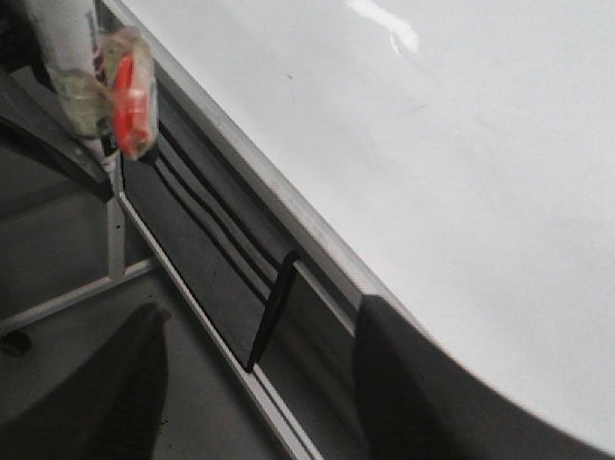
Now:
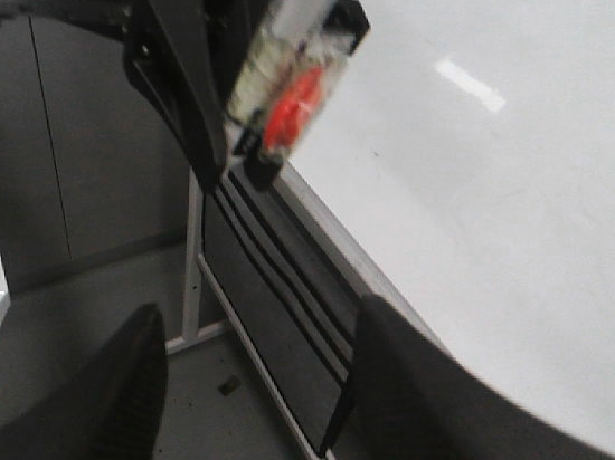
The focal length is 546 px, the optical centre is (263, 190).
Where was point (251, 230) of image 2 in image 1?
[170, 162]
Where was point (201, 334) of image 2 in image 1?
[128, 272]
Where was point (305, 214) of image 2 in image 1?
[222, 141]
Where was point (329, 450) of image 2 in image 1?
[256, 364]
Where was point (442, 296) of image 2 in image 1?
[351, 209]
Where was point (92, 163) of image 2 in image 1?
out of view
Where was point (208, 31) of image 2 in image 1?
moved
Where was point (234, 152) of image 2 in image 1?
moved
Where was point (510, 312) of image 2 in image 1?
[411, 217]
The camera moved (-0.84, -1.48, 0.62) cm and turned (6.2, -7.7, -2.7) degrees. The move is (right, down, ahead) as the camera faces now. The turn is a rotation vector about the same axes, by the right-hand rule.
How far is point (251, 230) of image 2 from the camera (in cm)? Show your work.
In image 1: (170, 162)
Lens distortion: small
Without the rotation = (170, 162) rotated by (-6.2, 7.7, 2.7) degrees = (244, 219)
Parallax in y = 219 − 230 = -11 px
Pixels from centre = 219 − 190 = 29 px
Depth = (focal length × move down − pixels from centre × move ahead) ÷ parallax = (546 × (-1.48) − 29 × 0.62) ÷ (-11) = (-808.08 − 17.98) ÷ (-11) = -826.06 ÷ (-11) = 75.1 cm
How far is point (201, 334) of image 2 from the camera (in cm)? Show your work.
In image 1: (128, 272)
Lens distortion: small
Without the rotation = (128, 272) rotated by (-6.2, 7.7, 2.7) degrees = (197, 326)
Parallax in y = 326 − 334 = -8 px, too small to triangulate
Estimated depth ≈ 127.1 cm
